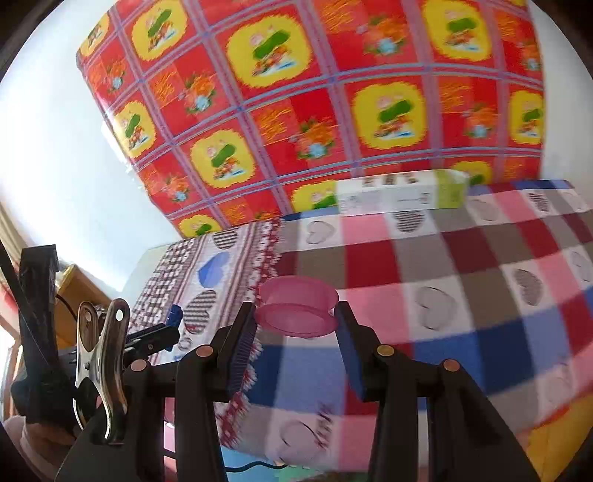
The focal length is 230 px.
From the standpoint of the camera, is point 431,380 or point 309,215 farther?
point 309,215

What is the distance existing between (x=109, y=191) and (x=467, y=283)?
0.752 m

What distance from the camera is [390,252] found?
0.320m

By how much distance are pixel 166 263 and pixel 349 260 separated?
0.432 metres

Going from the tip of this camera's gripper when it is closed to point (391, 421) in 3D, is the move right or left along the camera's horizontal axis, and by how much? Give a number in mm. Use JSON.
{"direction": "right", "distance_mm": 25}

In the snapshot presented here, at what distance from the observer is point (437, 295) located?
0.246 metres

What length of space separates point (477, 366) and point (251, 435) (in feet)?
0.858

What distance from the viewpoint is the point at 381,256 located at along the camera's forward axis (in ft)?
1.053

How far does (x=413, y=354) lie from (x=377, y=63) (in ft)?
1.277

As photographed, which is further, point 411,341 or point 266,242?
point 266,242

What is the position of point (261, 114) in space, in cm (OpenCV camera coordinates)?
(-5.6, -21.6, 31.5)

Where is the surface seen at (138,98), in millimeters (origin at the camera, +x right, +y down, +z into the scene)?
(-294, -283, 276)

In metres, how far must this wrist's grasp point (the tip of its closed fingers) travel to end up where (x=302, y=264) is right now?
0.232

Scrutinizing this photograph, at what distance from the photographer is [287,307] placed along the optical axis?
11.1 centimetres

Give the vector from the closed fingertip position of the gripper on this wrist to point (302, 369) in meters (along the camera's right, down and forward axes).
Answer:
(0.005, 0.102, 0.111)

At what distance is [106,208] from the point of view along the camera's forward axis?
457 mm

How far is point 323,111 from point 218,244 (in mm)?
338

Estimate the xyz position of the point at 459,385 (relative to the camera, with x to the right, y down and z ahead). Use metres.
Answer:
(0.055, 0.046, 0.052)

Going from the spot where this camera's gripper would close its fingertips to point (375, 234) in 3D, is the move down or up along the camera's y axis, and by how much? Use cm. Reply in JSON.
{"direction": "up", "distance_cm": 6.2}

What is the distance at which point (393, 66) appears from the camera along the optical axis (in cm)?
23.2

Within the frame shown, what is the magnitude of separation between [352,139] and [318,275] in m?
0.224

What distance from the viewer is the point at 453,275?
0.837 ft

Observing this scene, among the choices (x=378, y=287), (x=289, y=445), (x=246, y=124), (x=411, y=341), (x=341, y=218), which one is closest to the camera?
(x=289, y=445)

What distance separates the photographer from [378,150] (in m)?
0.340

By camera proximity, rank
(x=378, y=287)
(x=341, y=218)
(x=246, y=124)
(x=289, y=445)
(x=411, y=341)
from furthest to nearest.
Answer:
1. (x=341, y=218)
2. (x=246, y=124)
3. (x=378, y=287)
4. (x=411, y=341)
5. (x=289, y=445)

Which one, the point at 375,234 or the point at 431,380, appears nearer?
the point at 431,380

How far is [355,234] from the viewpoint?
36.9 cm
